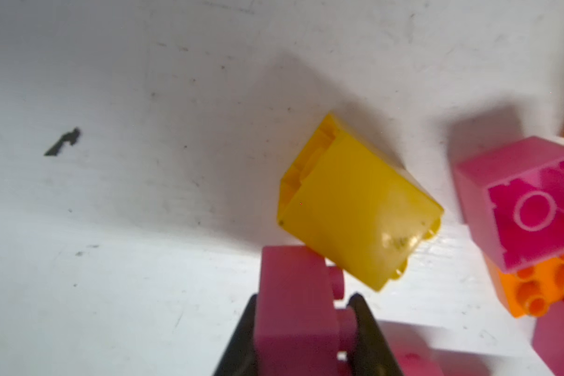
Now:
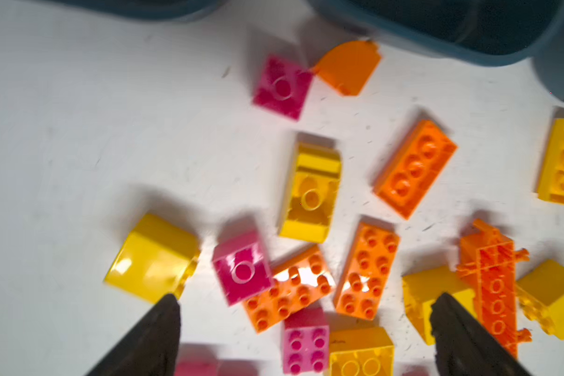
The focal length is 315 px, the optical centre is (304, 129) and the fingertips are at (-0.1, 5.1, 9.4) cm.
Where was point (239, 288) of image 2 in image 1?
[525, 239]
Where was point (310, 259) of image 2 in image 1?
out of view
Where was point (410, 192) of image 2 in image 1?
out of view
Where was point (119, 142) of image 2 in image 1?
out of view
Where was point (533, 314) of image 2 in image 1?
out of view
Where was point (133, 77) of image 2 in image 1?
out of view
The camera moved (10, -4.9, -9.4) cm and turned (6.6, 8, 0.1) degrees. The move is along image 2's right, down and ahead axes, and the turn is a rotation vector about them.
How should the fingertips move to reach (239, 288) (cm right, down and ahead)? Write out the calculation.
Match in image 1: (525, 239)
Lens distortion: small
With the camera's turn undone = (525, 239) rotated by (-6.6, -8, -0.1) degrees = (473, 270)
Parallax in x = 473 - 239 = 234 px
Pixels from centre = 473 - 304 = 169 px
Depth = (focal length * move right - pixels from centre * move ahead) / parallax = (315 * 10 - 169 * (-9.4)) / 234 = (3150 - (-1588.6)) / 234 = 4738.6 / 234 = 20.3 cm
Right of the camera ~ -4.2 cm
Down from the camera ~ 9.6 cm
Offset = (right, down, depth) - fingertips = (-4.2, 9.6, 20.3) - (-0.1, 5.1, 9.4) = (-4.1, 4.5, 10.9) cm
Between the fingers? no
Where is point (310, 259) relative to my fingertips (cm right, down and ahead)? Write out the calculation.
Match in image 1: out of view, so can't triangulate
Depth ~ 22.3 cm
Right of the camera ~ 0.4 cm
Down from the camera ~ 8.6 cm
Offset = (right, down, depth) - fingertips = (0.4, 8.6, 22.3) - (-0.1, 5.1, 9.4) = (0.5, 3.5, 12.9) cm
Between the fingers? no
